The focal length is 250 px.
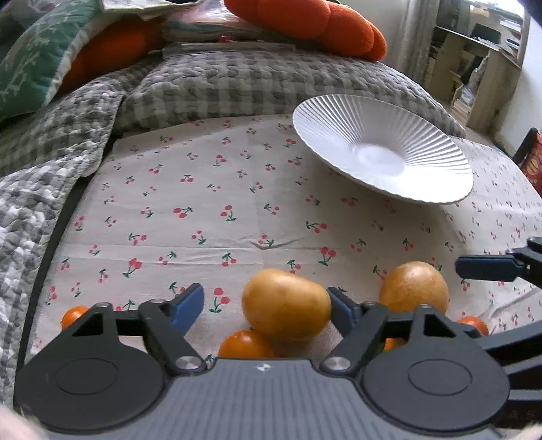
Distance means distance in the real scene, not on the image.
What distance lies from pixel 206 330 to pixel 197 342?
0.034 feet

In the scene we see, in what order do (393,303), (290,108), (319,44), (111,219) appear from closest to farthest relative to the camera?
(393,303), (111,219), (290,108), (319,44)

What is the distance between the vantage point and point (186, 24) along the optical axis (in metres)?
0.393

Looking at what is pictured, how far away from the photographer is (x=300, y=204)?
0.732 ft

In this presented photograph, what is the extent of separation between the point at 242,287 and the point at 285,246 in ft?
0.155

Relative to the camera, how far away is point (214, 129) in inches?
11.81

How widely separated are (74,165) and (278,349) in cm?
26.0

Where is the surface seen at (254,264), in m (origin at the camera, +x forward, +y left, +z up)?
(0.185, 0.007, -0.024)

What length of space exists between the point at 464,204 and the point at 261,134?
10.64 inches

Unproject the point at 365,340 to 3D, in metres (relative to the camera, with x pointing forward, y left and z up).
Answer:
(0.068, -0.031, -0.033)

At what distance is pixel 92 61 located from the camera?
31.4 cm

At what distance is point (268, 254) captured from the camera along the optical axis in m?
0.190

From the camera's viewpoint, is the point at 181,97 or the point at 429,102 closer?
the point at 181,97

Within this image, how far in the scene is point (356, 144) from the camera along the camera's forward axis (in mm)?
276

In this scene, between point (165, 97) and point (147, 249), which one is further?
point (165, 97)

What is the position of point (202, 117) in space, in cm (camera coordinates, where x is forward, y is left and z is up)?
(31.5, 8.4, 15.6)

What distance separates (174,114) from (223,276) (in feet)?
0.798

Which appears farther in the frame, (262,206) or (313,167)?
(313,167)

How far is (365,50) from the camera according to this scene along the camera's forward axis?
0.363m

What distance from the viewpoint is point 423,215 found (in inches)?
8.61

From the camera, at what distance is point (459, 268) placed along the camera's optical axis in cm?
13.8

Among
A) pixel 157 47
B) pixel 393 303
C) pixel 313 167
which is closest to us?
pixel 393 303

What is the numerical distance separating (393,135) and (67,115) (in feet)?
1.439
